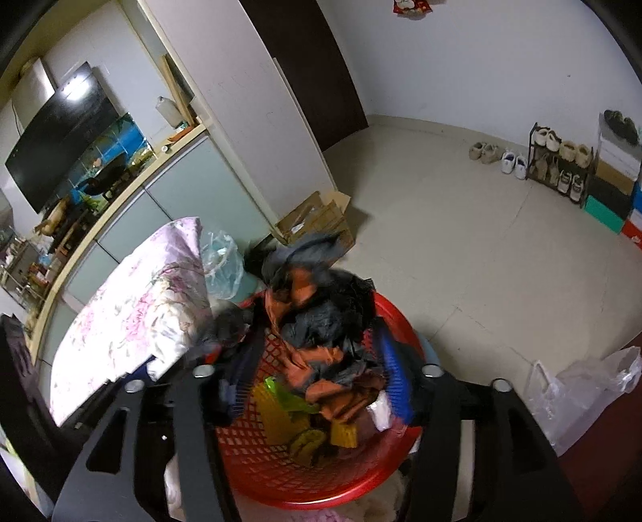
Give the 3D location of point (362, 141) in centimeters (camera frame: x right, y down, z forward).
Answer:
(36.2, -100.2, 182.8)

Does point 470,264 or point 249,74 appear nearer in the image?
point 249,74

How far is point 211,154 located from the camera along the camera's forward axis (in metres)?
0.98

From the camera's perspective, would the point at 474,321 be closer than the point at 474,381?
No

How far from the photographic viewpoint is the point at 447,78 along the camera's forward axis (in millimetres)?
1106

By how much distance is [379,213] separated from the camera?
1230 mm

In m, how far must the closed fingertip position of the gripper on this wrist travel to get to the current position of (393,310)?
0.08

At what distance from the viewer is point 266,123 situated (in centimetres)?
80.9

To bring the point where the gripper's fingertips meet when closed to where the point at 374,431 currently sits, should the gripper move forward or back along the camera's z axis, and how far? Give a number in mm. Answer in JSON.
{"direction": "forward", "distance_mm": 77}

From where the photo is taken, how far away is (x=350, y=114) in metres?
1.90

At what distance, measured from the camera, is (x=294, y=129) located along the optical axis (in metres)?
0.88

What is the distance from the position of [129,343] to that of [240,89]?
2.766ft

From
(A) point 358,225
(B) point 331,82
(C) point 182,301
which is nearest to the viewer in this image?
(C) point 182,301

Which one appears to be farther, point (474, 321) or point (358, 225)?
point (358, 225)

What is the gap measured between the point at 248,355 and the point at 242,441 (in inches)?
6.77

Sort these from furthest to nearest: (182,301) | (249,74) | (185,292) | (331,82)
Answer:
(331,82)
(249,74)
(185,292)
(182,301)

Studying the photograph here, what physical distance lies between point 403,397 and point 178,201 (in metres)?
1.20

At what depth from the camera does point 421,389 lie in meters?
0.07

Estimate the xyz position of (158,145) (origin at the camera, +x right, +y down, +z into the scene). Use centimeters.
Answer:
(-101.5, -75.3, 119.0)

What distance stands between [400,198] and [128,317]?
1.28 meters

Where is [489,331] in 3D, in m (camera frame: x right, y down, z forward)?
(0.588, 0.234, 0.680)

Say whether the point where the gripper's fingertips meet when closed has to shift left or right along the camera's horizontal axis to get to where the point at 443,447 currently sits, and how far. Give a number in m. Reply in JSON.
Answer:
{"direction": "right", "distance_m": 0.030}

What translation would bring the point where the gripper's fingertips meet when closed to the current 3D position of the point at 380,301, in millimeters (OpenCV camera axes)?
(49, -6, 66)

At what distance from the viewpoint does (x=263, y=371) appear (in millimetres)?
266

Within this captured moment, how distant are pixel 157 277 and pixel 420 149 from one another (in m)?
1.71

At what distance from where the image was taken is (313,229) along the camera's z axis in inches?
39.54

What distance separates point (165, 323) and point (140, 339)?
50mm
